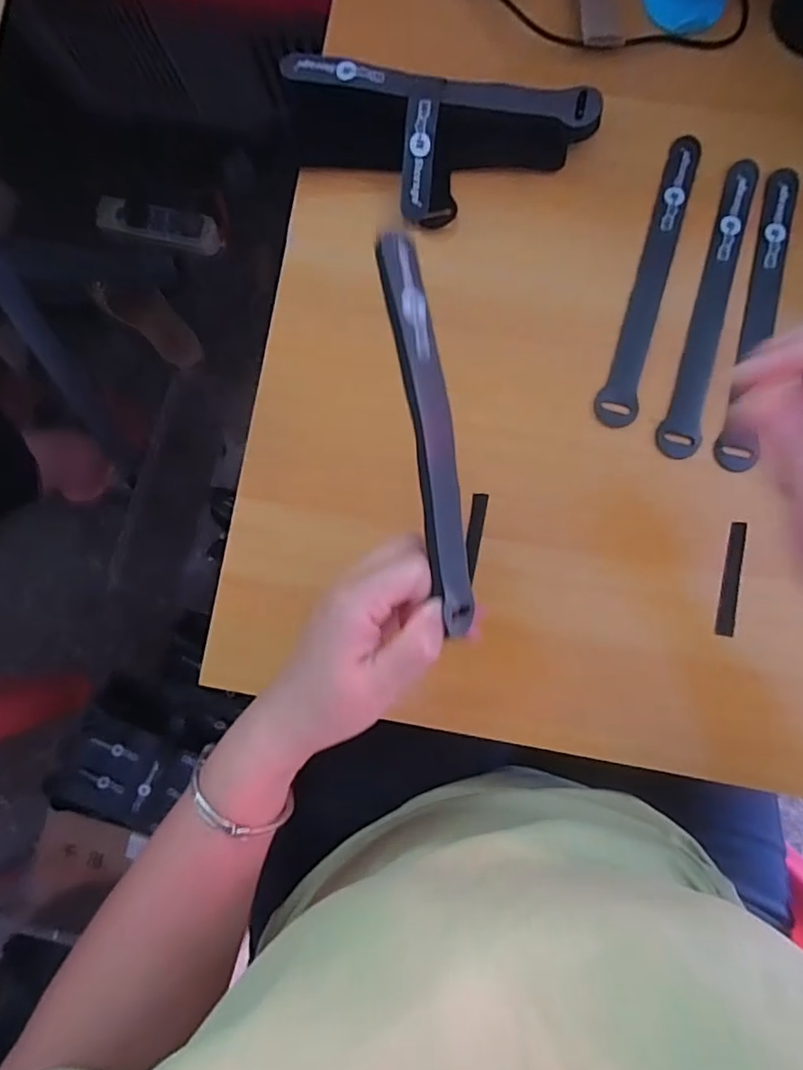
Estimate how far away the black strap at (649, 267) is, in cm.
37.1
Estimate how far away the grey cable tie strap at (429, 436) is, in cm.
27.5
